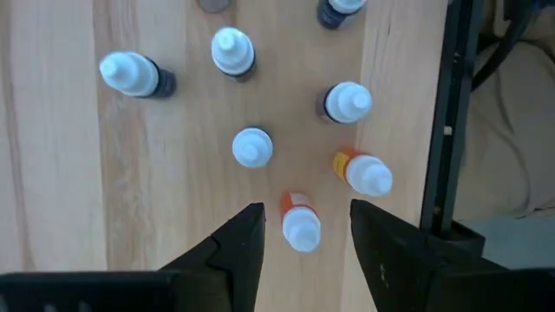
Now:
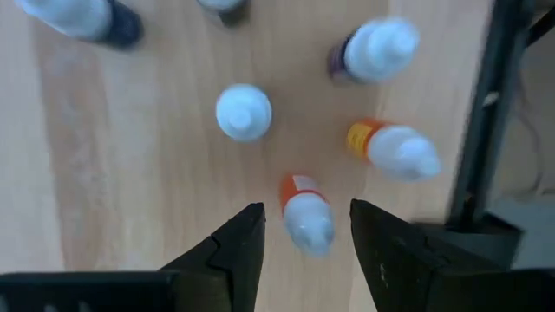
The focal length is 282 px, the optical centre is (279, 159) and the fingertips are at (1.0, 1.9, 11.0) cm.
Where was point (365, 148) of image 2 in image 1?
[344, 172]
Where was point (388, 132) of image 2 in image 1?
[359, 160]
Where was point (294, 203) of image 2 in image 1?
[291, 214]
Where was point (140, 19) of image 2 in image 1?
[175, 77]
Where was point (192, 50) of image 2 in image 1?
[213, 99]
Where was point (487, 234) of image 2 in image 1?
[453, 240]
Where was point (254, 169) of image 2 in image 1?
[260, 188]
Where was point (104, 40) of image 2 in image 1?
[150, 95]
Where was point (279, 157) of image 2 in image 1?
[280, 178]
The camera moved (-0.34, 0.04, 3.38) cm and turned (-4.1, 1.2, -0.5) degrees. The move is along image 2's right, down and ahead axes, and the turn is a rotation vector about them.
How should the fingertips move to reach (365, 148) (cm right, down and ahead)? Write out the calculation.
Same point in image 1: (344, 172)
Lens distortion: small
With the camera's turn undone = (344, 172) rotated by (4.1, -1.2, 0.5) degrees = (338, 152)
Disparity in x = 338 − 365 = -27 px
Pixels from centre = 338 − 279 = 59 px
Depth = (focal length × move right − pixels from centre × move ahead) ÷ disparity = (282 × (-0.34) − 59 × 3.38) ÷ (-27) = (-95.88 − 199.42) ÷ (-27) = -295.3 ÷ (-27) = 10.9 cm
Right of the camera = (x − centre x) × depth ÷ focal length = (365 − 279) × 10.9 ÷ 282 = 3.3 cm
Down from the camera = (y − centre y) × depth ÷ focal length = (148 − 159) × 10.9 ÷ 282 = -0.4 cm
From the fingertips = (right, down, depth) − fingertips = (3.3, -0.4, 10.9) − (1.0, 1.9, 11.0) = (2.3, -2.3, -0.1) cm
Between the fingers? no
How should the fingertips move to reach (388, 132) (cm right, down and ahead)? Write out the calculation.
Same point in image 1: (359, 160)
Lens distortion: small
With the camera's turn undone = (359, 160) rotated by (4.1, -1.2, 0.5) degrees = (353, 141)
Disparity in x = 353 − 388 = -35 px
Pixels from centre = 353 − 279 = 74 px
Depth = (focal length × move right − pixels from centre × move ahead) ÷ disparity = (282 × (-0.34) − 74 × 3.38) ÷ (-35) = (-95.88 − 250.12) ÷ (-35) = -346 ÷ (-35) = 9.9 cm
Right of the camera = (x − centre x) × depth ÷ focal length = (388 − 279) × 9.9 ÷ 282 = 3.8 cm
Down from the camera = (y − centre y) × depth ÷ focal length = (132 − 159) × 9.9 ÷ 282 = -0.9 cm
From the fingertips = (right, down, depth) − fingertips = (3.8, -0.9, 9.9) − (1.0, 1.9, 11.0) = (2.8, -2.8, -1.1) cm
Between the fingers? no
